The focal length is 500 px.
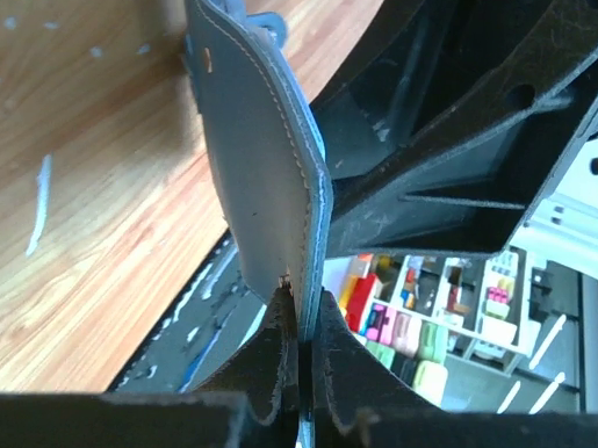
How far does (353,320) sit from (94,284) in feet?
2.308

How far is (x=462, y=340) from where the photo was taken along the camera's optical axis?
4.602 m

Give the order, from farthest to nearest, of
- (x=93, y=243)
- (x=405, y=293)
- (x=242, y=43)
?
1. (x=405, y=293)
2. (x=93, y=243)
3. (x=242, y=43)

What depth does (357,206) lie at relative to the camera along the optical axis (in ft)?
0.514

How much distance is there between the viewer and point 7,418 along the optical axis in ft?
0.108

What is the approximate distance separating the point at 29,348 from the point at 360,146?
0.475ft

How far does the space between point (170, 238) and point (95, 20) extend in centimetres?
11.7

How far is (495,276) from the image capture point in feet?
15.581

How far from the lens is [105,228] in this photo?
0.203 meters

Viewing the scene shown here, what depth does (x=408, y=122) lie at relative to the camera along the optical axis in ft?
0.672

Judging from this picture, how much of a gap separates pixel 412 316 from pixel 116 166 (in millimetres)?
4500

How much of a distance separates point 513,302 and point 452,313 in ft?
1.993

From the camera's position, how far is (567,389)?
14.557 ft

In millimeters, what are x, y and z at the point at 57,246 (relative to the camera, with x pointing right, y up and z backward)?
(-86, -8, -180)

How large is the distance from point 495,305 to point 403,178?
4.812m

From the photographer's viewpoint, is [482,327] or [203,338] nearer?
[203,338]

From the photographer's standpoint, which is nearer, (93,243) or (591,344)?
(93,243)

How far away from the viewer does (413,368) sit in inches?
169.20

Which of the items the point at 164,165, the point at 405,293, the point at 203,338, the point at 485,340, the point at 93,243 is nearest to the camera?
the point at 93,243

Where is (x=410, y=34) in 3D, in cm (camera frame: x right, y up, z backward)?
(4.0, 6.8, -18.0)

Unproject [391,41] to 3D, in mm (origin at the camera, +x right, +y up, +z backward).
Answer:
(33, 65, -179)

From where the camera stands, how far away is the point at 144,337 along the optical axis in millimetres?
259
